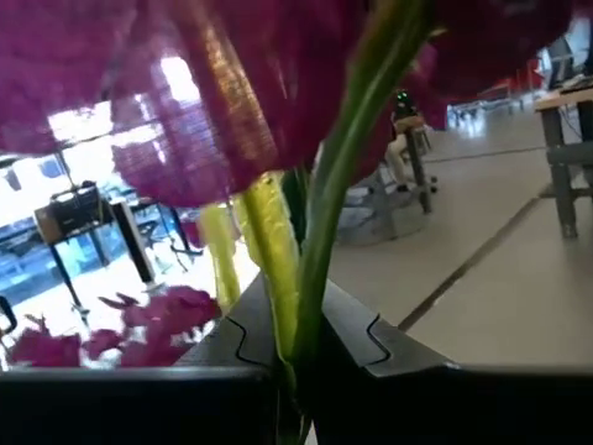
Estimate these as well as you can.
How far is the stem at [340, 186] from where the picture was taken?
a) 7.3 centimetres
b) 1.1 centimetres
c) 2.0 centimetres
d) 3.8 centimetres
a

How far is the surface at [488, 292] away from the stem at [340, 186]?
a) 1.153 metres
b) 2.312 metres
b

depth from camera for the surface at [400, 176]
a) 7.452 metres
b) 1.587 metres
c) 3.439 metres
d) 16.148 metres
c

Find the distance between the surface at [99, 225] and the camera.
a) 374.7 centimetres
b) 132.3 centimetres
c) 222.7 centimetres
a

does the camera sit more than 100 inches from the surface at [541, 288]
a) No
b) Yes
a

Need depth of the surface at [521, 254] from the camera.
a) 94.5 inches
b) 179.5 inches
a

